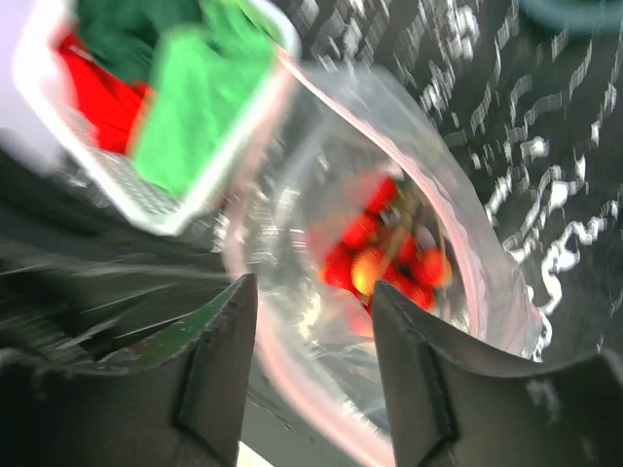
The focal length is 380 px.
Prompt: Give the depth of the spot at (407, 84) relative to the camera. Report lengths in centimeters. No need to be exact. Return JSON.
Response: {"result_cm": 41}

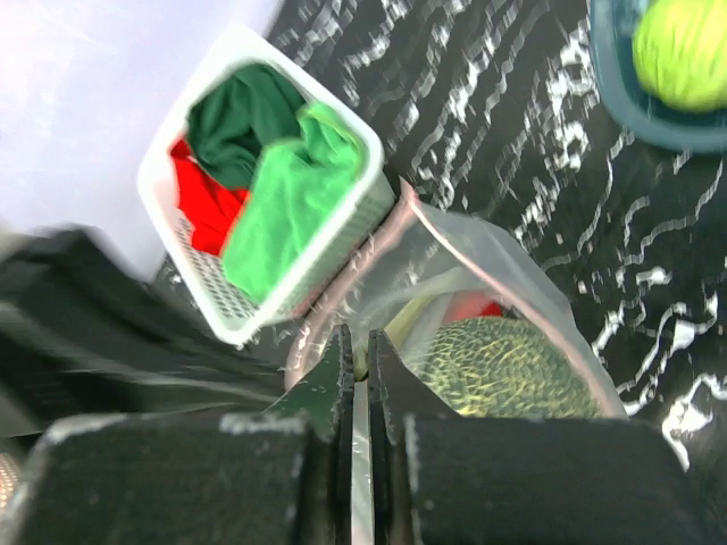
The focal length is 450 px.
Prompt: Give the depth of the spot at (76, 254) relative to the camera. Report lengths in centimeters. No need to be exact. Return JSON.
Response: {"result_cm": 16}

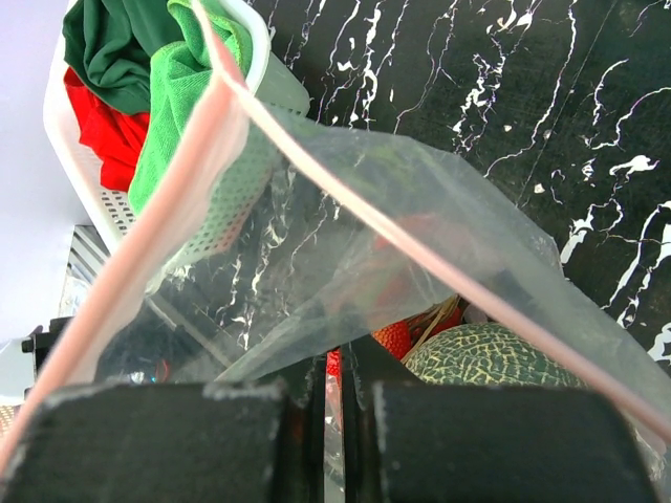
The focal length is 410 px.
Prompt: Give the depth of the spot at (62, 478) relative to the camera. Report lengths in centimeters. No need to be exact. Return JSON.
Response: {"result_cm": 3}

